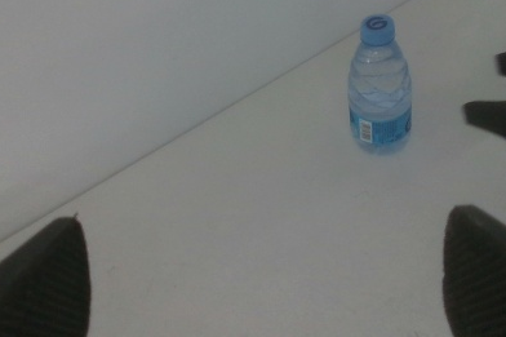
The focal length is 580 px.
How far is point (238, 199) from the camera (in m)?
0.65
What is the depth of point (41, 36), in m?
0.57
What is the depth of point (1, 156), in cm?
61.8
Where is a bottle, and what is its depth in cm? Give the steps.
Position in the image: (380, 85)
Edges: (349, 83), (411, 83)
Apparent size = 411 - 349 = 62 px
Physical size ≈ 6.4 cm
Distance from the camera = focal length · physical size / apparent size = 580 · 6.4 / 62 = 59.9 cm
